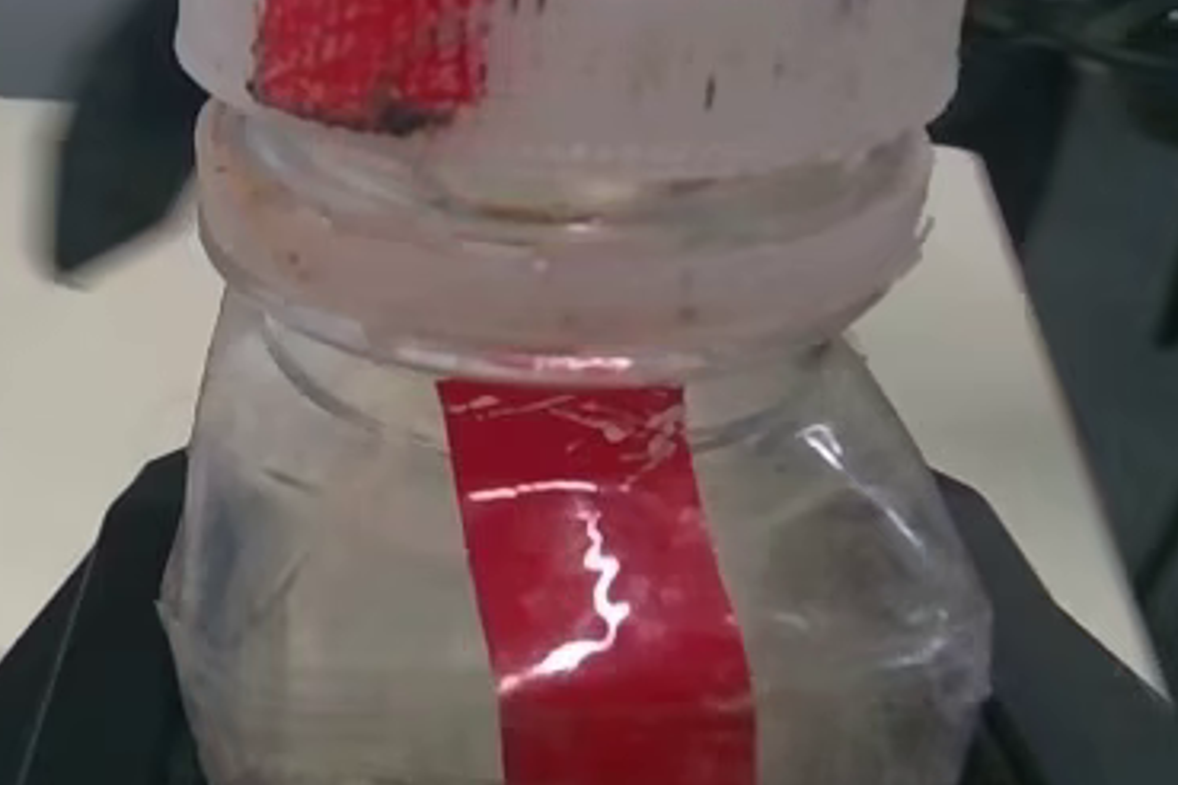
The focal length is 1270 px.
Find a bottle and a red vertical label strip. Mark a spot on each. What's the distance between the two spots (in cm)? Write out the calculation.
Bottle: pixel (579, 614), depth ≈ 5.8 cm
Red vertical label strip: pixel (620, 671), depth ≈ 5.7 cm
Gap across the image ≈ 0.3 cm
Depth gap = 5.8 - 5.7 = 0.1 cm
Total distance = sqrt(gap across the image^2 + depth gap^2) = sqrt(0.3^2 + 0.1^2) = 0.3 cm
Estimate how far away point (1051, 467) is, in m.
0.39
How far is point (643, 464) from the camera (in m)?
0.06
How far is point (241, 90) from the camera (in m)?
0.06
